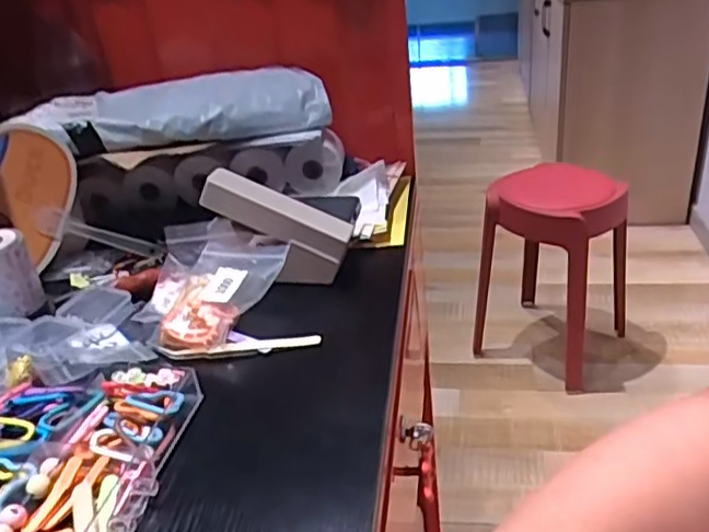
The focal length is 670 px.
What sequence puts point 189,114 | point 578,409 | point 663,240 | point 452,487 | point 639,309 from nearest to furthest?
point 189,114 → point 452,487 → point 578,409 → point 639,309 → point 663,240

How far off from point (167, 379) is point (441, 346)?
3.880 feet

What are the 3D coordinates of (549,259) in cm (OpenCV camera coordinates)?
(49.9, -1.5, 169.5)

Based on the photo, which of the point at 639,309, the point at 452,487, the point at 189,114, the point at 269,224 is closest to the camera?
the point at 269,224

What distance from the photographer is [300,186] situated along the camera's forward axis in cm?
67.8

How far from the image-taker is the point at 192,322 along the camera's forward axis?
0.51 metres

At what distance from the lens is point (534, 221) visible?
1.32m

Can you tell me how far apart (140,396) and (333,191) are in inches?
11.90

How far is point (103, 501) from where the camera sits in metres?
0.38

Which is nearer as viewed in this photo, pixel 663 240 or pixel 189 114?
pixel 189 114

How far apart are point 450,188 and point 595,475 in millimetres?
1958

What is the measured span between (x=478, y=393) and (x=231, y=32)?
1017 millimetres

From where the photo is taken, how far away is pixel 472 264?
192.3 centimetres

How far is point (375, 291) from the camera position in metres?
0.60

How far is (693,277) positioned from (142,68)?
148.4 centimetres

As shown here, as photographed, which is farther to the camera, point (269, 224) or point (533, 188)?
point (533, 188)

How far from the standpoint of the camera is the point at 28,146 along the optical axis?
0.59 m

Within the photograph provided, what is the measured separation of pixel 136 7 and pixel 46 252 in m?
0.29

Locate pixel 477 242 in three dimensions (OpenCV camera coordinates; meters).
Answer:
(0.371, -0.071, 2.005)

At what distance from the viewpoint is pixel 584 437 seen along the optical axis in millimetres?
1371

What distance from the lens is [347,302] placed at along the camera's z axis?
585 millimetres

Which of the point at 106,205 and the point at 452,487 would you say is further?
the point at 452,487

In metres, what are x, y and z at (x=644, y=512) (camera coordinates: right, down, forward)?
(0.121, 0.102, 0.273)
